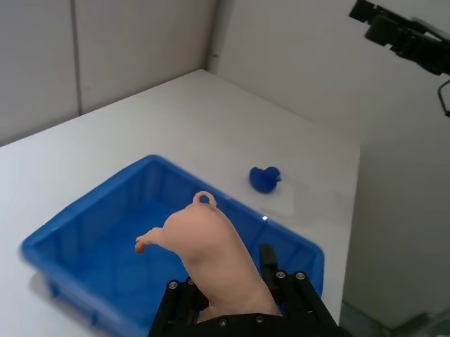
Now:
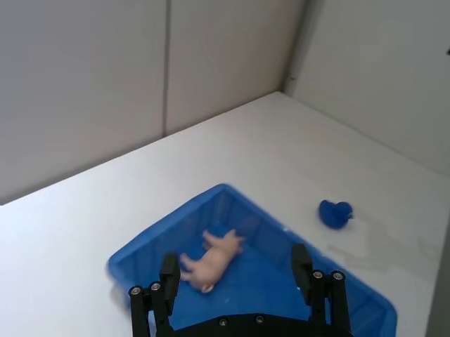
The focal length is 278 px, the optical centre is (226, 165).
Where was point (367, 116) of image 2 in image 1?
[286, 90]
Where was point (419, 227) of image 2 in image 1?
[335, 184]
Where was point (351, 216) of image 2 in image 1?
[280, 179]
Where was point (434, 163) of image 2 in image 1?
[342, 131]
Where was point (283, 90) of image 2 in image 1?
[207, 68]
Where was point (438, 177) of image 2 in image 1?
[346, 142]
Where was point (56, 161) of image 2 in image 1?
out of view
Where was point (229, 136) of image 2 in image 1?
[155, 112]
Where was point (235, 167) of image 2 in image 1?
[164, 142]
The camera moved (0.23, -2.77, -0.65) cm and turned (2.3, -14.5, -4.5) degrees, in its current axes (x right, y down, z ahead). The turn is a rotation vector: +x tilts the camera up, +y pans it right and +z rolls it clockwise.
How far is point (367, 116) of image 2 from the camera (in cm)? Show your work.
In image 1: (286, 90)
Lens distortion: small
With the camera's turn undone = (286, 90) rotated by (-2.3, 14.5, 4.5) degrees = (371, 104)
Shift in y = 104 - 116 = -12 px
Pixels from centre = 104 - 165 = -61 px
Depth = (focal length * move down - pixels from centre * move ahead) / shift = (278 * (-2.77) - (-61) * (-0.65)) / (-12) = (-770.06 - 39.65) / (-12) = -809.71 / (-12) = 67.5 cm
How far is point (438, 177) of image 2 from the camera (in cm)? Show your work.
In image 1: (346, 142)
Lens distortion: small
With the camera's turn undone = (346, 142) rotated by (-2.3, 14.5, 4.5) degrees = (443, 164)
Shift in y = 164 - 177 = -13 px
Pixels from centre = 164 - 165 = -1 px
Depth = (focal length * move down - pixels from centre * move ahead) / shift = (278 * (-2.77) - (-1) * (-0.65)) / (-13) = (-770.06 - 0.65) / (-13) = -770.71 / (-13) = 59.3 cm
